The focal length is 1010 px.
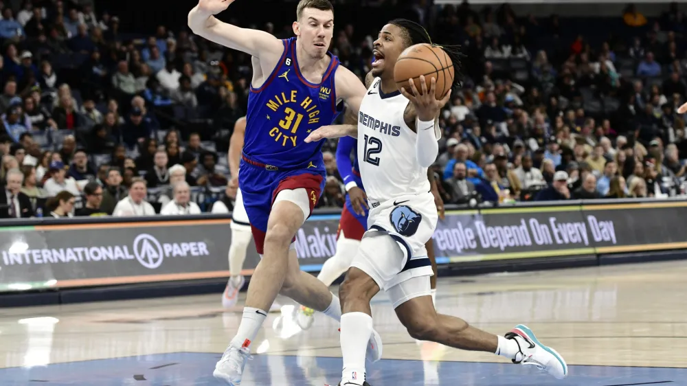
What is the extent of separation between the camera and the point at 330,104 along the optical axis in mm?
6684

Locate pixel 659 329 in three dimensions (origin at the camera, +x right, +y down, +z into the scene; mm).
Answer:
(2735, 1182, 8719)

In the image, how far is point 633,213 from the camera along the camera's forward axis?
1706 centimetres

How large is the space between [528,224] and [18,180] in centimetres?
765

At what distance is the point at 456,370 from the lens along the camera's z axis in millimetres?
6785

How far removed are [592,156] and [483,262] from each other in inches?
251

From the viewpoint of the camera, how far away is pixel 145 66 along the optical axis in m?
18.5

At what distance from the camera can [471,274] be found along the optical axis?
1506cm

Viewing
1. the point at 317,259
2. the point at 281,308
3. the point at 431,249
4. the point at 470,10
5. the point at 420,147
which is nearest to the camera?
the point at 420,147

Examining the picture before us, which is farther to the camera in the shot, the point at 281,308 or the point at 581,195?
the point at 581,195

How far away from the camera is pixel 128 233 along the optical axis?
40.4ft

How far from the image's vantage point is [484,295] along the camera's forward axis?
39.4ft

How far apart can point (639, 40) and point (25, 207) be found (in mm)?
20285

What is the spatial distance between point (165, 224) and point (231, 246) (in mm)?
1706

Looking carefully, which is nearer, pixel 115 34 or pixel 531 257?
pixel 531 257

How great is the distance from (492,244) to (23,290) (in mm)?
7124

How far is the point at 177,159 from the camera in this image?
16094mm

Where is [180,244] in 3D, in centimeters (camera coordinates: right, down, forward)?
(-206, 65, 1270)

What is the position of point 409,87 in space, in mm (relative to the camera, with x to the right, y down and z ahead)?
(356, -566, 5402)

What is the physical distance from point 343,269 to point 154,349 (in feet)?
6.77

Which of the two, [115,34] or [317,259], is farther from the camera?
[115,34]

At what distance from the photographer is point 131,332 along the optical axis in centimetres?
917

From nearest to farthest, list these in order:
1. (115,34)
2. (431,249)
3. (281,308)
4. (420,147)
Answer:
(420,147) < (431,249) < (281,308) < (115,34)
